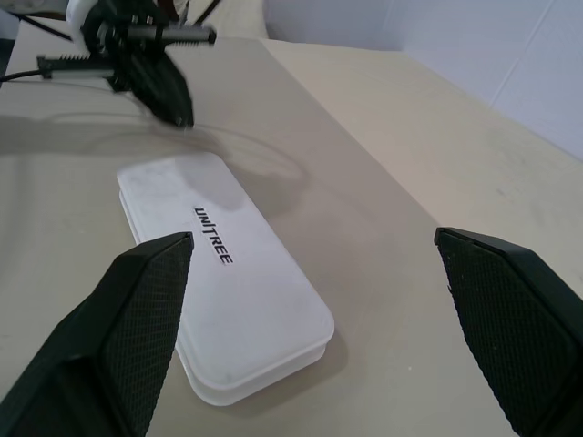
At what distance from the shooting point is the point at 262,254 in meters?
0.251

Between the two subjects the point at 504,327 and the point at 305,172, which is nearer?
the point at 504,327

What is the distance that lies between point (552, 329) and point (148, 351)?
0.073 meters

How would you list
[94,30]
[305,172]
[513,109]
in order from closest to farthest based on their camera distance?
[94,30] < [305,172] < [513,109]

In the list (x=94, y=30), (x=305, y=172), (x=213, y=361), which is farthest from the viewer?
(x=305, y=172)

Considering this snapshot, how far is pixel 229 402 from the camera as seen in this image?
0.192 metres

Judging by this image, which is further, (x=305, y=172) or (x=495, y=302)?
(x=305, y=172)

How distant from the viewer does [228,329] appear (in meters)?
0.204

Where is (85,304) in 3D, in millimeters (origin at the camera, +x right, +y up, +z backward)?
(-36, -15, -64)

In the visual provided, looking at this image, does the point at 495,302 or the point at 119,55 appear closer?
the point at 495,302

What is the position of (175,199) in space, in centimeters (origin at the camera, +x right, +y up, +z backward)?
(-8.5, 1.4, -27.3)

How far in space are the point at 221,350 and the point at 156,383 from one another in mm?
128

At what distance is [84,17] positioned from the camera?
0.234 metres

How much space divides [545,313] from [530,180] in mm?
528

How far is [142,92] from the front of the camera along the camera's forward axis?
0.819 feet

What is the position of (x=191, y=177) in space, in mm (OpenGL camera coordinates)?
(-78, 33, -296)

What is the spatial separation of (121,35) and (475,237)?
251 mm

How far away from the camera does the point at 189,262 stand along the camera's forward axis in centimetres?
10.1

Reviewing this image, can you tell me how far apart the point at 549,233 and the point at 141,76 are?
1.434ft

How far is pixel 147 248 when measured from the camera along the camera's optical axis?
8.2cm

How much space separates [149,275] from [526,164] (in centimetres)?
61.3

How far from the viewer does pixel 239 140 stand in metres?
0.404

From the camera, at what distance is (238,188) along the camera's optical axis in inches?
11.67
